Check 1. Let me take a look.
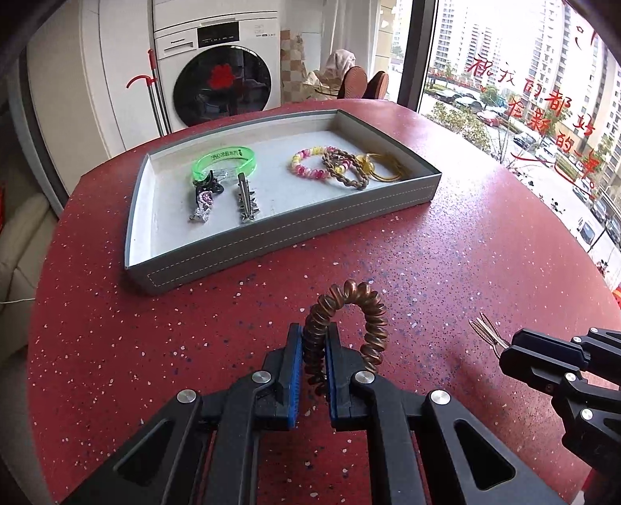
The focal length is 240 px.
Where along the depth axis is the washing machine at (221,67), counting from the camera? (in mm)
~853 mm
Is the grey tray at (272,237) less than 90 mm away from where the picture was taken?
no
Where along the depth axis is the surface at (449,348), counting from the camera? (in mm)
~138 mm
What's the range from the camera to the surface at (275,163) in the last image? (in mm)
~270 mm
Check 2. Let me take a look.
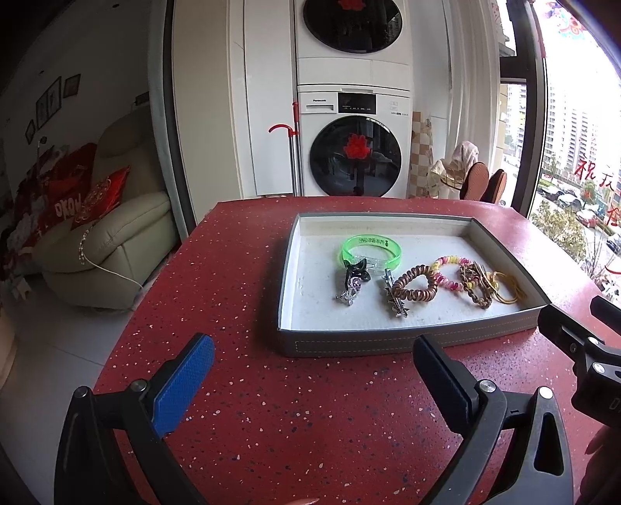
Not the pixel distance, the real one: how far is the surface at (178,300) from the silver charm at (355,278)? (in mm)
~207 mm
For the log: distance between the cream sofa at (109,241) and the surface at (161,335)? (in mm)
~725 mm
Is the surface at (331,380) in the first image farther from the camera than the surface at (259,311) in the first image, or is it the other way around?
the surface at (259,311) in the first image
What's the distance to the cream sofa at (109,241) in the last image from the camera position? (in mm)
~625 mm
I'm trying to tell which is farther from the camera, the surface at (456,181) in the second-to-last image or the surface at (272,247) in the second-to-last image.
the surface at (456,181) in the second-to-last image
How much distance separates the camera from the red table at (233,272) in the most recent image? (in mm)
~294 mm
